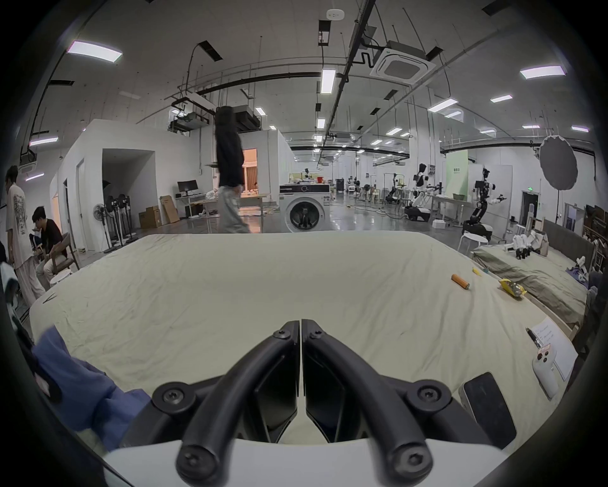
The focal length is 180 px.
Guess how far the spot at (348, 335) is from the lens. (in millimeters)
About 313 millimeters from the camera.
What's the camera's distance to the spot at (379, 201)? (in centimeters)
The spot at (379, 201) sits about 725.1 centimeters away.
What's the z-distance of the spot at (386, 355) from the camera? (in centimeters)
About 25.6 centimeters from the camera.
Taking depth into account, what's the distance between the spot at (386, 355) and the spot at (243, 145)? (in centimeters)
767.1 centimeters
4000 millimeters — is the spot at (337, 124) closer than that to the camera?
no
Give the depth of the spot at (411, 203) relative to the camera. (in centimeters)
Its depth is about 433.2 centimeters.
